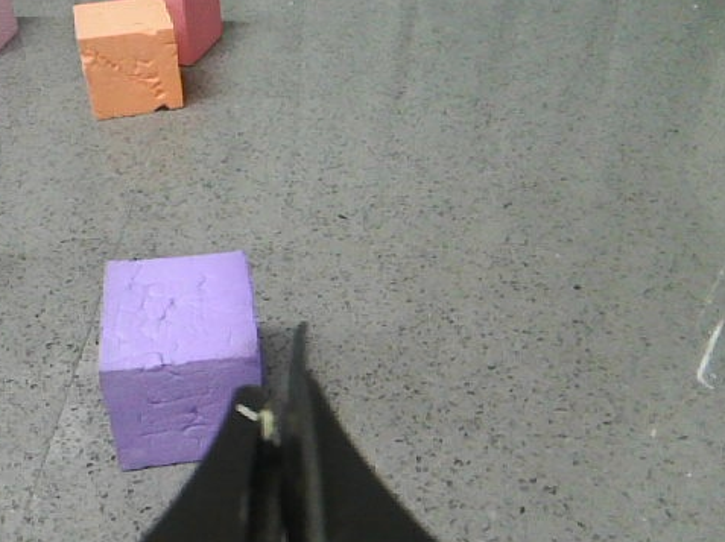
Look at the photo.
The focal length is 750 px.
Can the hand, opened 5 inches, get around the purple cube located at (180, 337)? (yes/no)
Yes.
Camera-to-purple cube located at (180, 337) range? Tell me briefly.
It's 10.9 inches away.
How long is the purple cube located at (180, 337) in reality? Tell me briefly.
Approximately 3.2 inches.
